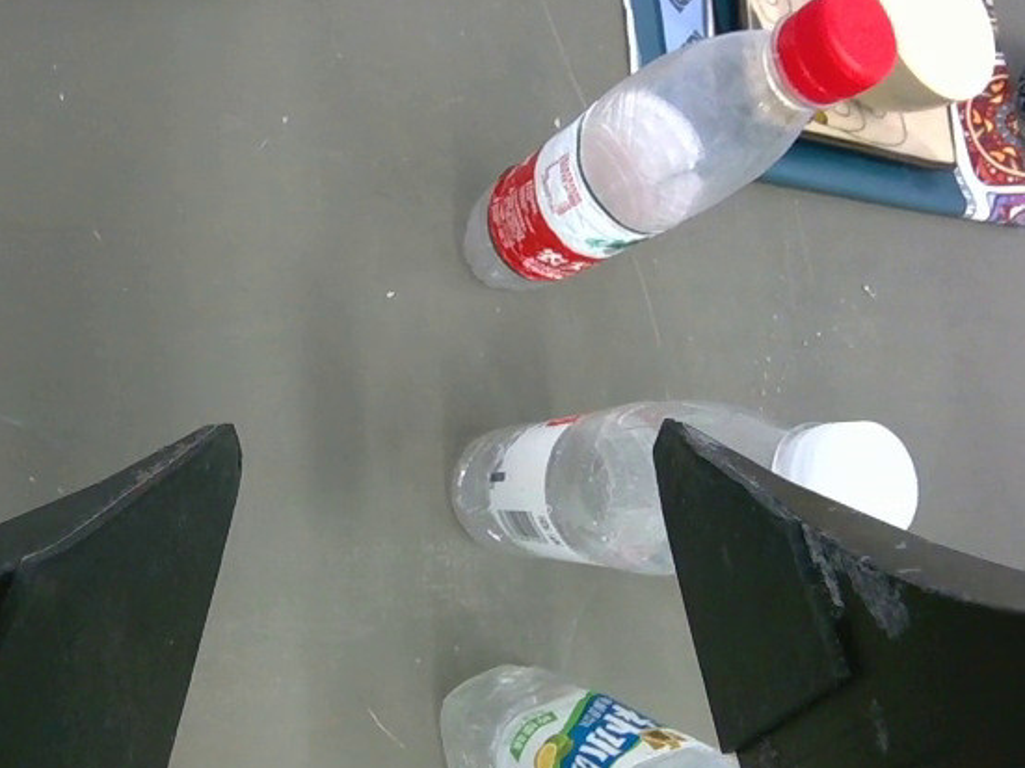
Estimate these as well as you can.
If a camera's view just spans the red-capped bottle at [700, 123], would the cap at [836, 45] at that same distance fit inside it too? yes
Which edge should a side-to-side scan start from, right or left, if the white-capped bottle at [560, 488] is meant to come after the cap at [836, 45]? right
Which of the red-capped bottle at [700, 123] or the cap at [836, 45] would a compact lightbox less easily hold for photographing? the red-capped bottle
To tow the red-capped bottle at [700, 123] closer to the centre of the photo, which side of it should the rope be tied to, left or right? left
A robot computes the horizontal offset from the cap at [836, 45] to the white-capped bottle at [560, 488] in image pixels, with x increasing rightward. Is that offset negative or positive? negative
